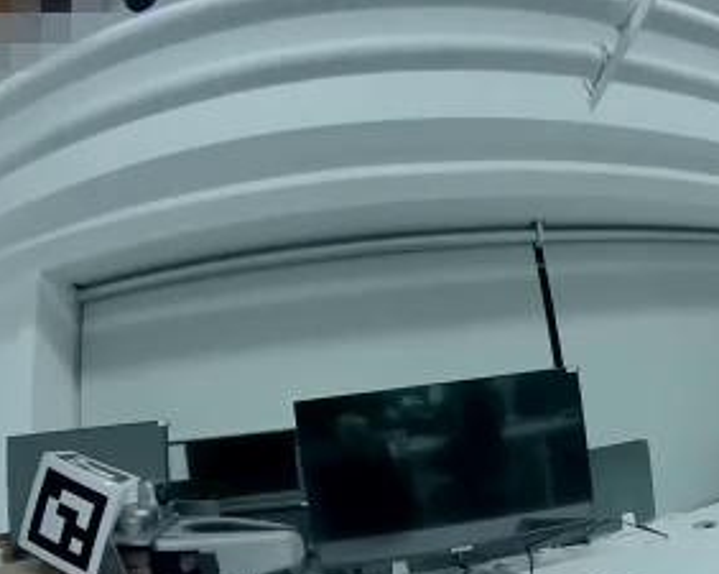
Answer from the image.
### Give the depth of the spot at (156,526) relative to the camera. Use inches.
9 in.

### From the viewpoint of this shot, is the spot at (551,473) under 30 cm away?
No.

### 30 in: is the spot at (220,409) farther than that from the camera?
Yes.

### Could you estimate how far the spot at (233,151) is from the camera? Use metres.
1.28 m.

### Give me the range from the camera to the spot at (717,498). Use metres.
0.87 m.

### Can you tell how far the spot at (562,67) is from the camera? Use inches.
37 in.

